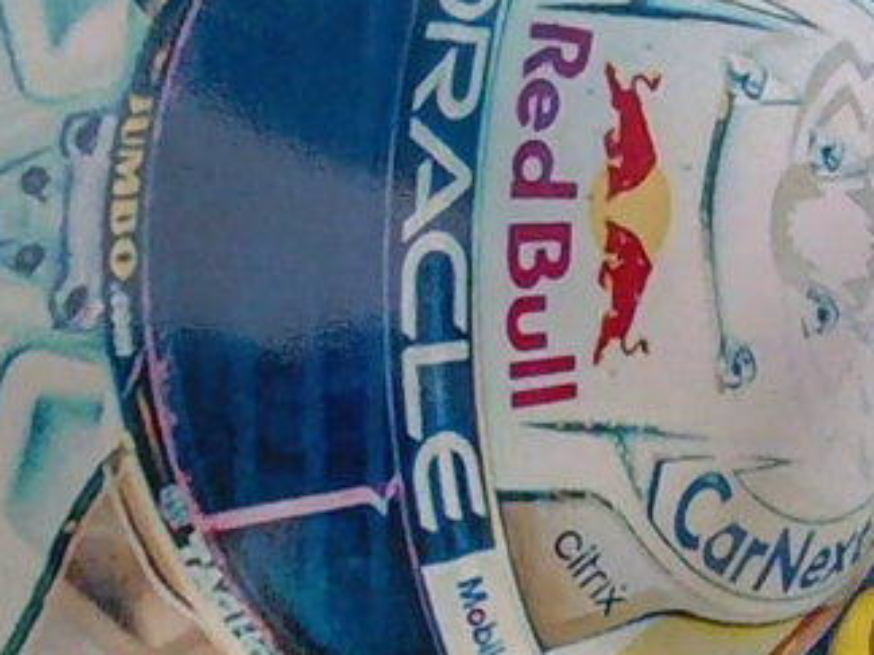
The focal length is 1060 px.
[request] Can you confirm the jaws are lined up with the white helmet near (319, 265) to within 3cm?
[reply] yes
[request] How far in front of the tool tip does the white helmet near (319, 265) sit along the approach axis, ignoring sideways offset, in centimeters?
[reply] around 3.6cm
